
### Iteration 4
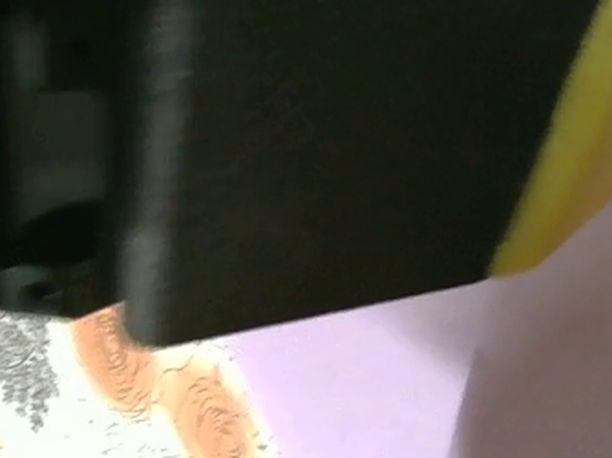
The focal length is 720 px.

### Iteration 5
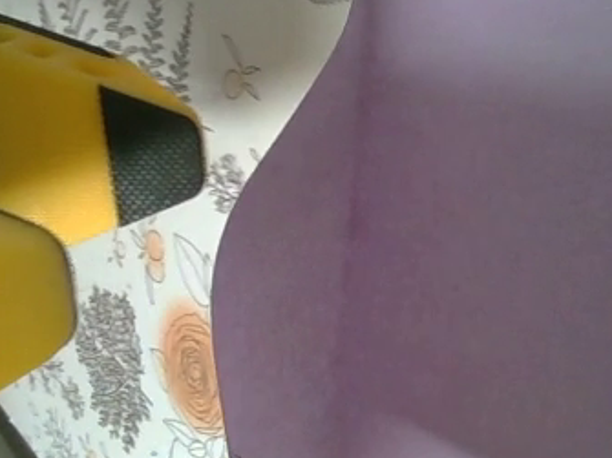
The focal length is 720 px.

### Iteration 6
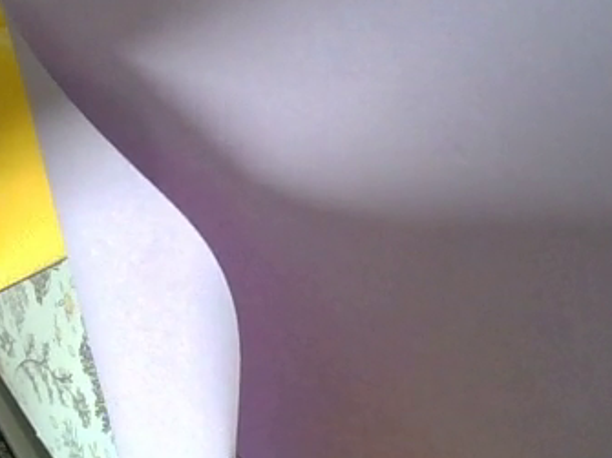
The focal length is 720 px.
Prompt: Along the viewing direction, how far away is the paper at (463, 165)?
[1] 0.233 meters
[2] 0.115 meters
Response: [2]

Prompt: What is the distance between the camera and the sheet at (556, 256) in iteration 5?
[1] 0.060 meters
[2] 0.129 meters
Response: [2]

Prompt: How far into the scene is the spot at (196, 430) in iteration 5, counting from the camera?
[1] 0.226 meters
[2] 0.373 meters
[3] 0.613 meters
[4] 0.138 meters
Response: [1]

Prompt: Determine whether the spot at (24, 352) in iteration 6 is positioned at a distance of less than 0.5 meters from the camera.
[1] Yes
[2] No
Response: [1]

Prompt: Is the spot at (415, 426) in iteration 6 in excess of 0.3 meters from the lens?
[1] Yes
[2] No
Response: [2]

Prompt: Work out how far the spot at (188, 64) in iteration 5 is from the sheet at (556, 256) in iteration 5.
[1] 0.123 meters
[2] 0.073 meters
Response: [1]

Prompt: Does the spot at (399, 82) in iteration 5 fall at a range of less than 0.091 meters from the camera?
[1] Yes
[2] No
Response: [2]

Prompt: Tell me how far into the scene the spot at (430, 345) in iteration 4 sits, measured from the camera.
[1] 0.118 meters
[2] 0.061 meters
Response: [1]

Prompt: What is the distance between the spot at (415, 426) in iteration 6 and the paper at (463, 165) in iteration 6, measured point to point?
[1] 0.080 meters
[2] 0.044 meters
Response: [2]

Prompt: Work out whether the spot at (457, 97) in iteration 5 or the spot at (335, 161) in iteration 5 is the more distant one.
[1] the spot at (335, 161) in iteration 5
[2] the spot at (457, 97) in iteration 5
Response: [1]

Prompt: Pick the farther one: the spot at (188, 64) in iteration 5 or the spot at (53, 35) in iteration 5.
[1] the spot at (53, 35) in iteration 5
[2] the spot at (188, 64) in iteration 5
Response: [2]

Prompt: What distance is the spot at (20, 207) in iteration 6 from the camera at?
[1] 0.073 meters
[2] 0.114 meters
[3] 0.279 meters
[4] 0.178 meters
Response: [2]

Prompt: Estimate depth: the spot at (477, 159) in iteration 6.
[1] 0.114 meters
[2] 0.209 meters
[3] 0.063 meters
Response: [1]

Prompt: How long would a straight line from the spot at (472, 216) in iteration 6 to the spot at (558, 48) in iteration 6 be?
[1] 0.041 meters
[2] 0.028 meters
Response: [2]

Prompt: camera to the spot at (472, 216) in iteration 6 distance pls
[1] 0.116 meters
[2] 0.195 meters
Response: [1]

